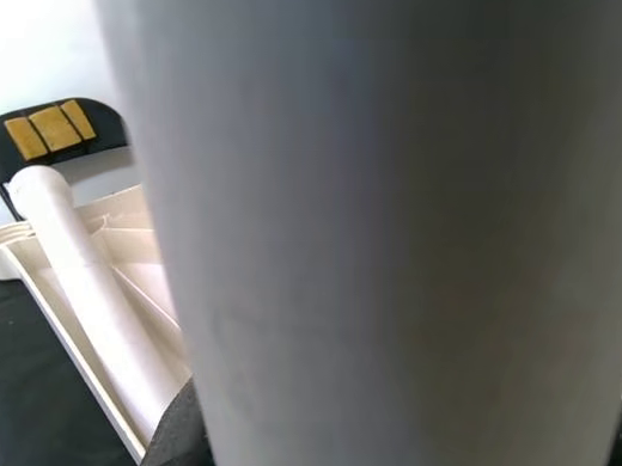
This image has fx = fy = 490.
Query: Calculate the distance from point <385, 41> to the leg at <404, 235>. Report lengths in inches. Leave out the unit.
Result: 0.7
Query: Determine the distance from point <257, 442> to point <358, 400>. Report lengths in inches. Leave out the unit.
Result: 0.6
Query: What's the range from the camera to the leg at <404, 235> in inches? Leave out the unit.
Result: 1.9
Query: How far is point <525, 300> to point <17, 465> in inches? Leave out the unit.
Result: 11.1
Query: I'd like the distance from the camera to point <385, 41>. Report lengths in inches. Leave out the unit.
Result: 1.7
